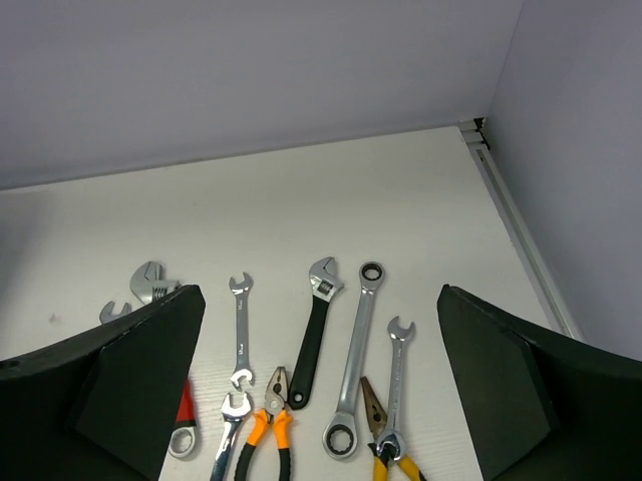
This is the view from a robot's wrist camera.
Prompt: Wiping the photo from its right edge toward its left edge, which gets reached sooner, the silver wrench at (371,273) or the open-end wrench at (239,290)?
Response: The silver wrench.

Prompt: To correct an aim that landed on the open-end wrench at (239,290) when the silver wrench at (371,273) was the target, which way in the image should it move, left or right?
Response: Right.

